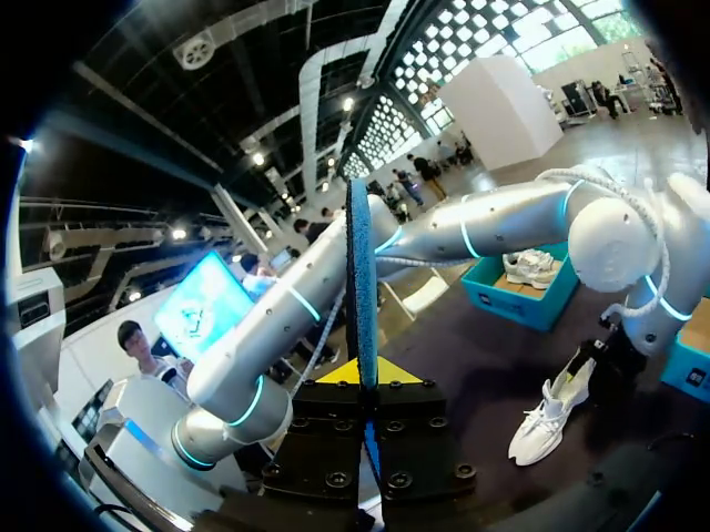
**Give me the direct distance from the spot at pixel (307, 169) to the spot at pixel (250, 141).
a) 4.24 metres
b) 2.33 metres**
b)

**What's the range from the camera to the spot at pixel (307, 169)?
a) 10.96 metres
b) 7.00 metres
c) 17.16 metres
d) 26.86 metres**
b)

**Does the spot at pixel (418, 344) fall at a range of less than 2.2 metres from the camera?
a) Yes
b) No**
a)

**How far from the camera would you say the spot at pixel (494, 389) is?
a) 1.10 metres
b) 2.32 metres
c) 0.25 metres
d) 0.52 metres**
d)

